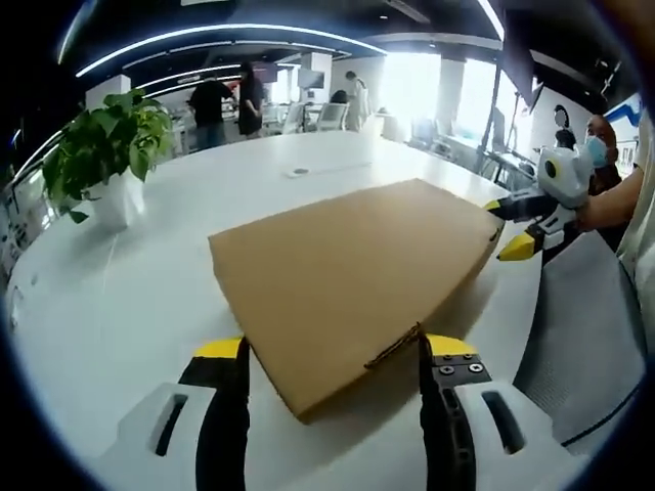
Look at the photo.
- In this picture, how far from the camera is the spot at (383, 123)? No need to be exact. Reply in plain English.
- That's 4.37 m.
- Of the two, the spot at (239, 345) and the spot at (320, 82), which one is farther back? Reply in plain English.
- The spot at (320, 82) is deeper.
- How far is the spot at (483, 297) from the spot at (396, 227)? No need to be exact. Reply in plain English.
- I get 0.19 m.
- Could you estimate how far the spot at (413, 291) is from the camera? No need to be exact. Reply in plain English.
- Roughly 0.13 m.
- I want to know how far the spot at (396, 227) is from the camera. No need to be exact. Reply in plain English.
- 0.18 m.
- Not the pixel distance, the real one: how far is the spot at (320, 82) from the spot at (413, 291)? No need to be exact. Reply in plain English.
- About 4.31 m apart.
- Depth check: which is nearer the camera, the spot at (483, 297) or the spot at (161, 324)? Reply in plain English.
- The spot at (161, 324) is closer to the camera.
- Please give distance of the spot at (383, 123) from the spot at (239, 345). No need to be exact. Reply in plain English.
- It's about 5.27 m.
